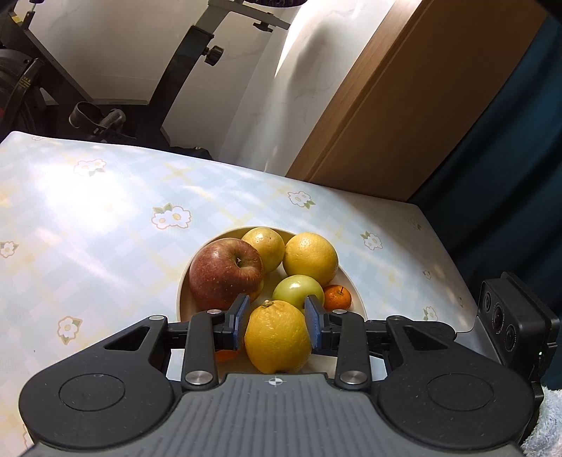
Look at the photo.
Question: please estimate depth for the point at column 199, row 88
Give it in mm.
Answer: 795 millimeters or so.

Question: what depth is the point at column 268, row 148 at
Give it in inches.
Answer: Roughly 25.6 inches from the viewpoint.

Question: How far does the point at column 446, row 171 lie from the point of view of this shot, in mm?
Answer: Approximately 533 millimeters.

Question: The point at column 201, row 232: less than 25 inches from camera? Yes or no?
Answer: Yes.

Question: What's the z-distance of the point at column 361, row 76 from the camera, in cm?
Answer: 34.3 centimeters or so.

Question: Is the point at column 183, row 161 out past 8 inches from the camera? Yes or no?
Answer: Yes.

